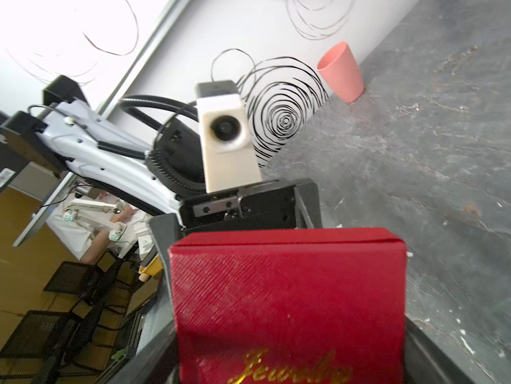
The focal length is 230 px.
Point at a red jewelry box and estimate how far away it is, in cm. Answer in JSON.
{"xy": [290, 302], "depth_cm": 7.8}
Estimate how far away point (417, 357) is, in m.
0.08
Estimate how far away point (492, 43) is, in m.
0.36
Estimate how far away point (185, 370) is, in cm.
8.0
